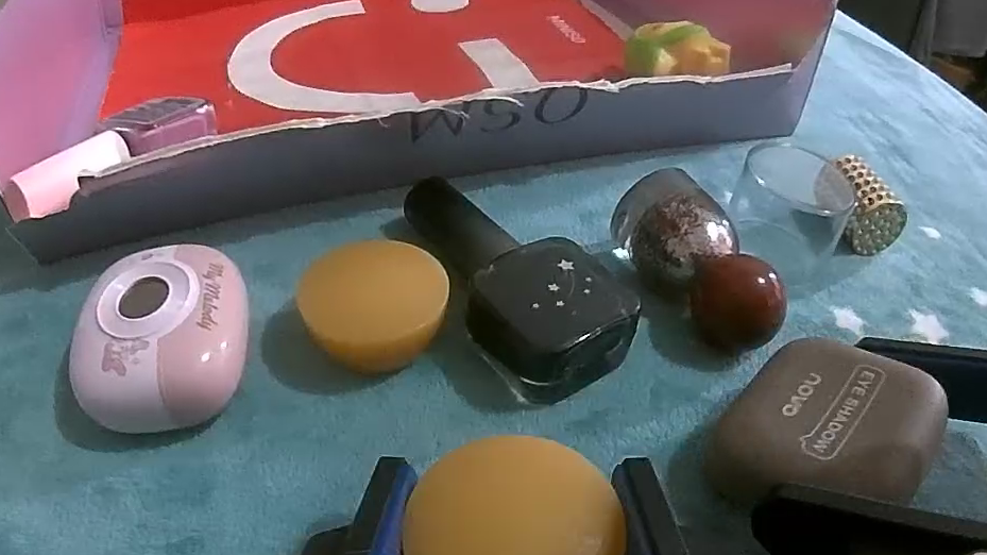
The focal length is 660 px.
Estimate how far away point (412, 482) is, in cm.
11.4
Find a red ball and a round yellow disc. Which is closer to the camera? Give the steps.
Red ball: at (736, 301), depth ≈ 16.3 cm
Round yellow disc: at (512, 526), depth ≈ 10.2 cm
Depths: 10.2 < 16.3
Closer: round yellow disc
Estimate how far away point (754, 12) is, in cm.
27.0
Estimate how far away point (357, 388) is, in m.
0.154
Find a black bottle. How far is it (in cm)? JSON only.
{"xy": [547, 310], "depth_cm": 15.2}
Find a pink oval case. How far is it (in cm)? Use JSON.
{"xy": [164, 325], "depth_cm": 13.1}
